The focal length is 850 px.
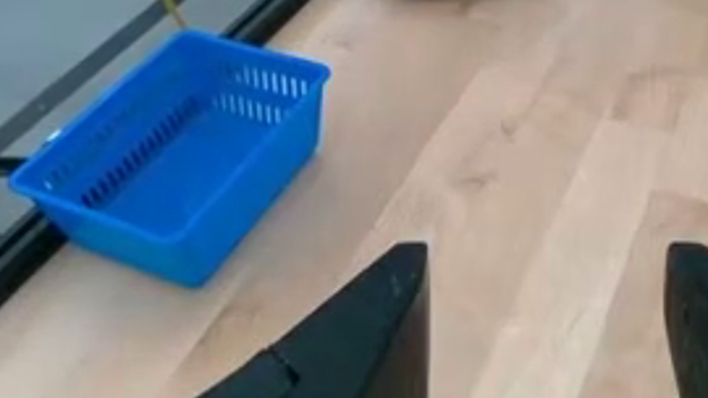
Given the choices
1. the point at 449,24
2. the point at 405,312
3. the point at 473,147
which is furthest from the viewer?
the point at 449,24

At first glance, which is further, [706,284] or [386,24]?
[386,24]

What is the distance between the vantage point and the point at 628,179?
0.49m

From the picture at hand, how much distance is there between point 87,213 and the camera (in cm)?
44.7

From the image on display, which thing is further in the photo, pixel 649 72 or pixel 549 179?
pixel 649 72

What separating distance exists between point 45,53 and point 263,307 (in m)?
1.87

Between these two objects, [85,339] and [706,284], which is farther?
[85,339]

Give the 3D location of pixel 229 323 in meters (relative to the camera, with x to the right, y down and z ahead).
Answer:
(-0.062, 0.064, 0.461)

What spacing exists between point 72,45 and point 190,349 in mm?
1866

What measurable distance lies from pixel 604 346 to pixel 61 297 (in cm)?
28.9

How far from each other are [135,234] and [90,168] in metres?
0.09

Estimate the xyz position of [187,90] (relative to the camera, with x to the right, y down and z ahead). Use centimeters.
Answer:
(-10.4, -7.1, 55.9)

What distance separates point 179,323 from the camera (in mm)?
465

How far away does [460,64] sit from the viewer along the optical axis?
1.939ft

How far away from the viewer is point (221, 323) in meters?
0.46

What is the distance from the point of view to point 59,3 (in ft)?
7.56

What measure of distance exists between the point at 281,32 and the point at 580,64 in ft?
0.74

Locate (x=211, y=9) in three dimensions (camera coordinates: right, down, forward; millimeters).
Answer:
(-361, -493, 2224)

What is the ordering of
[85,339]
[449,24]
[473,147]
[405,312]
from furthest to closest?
[449,24]
[473,147]
[85,339]
[405,312]

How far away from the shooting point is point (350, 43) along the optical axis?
0.62 m

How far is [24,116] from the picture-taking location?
1981 millimetres

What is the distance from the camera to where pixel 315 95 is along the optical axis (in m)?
0.51
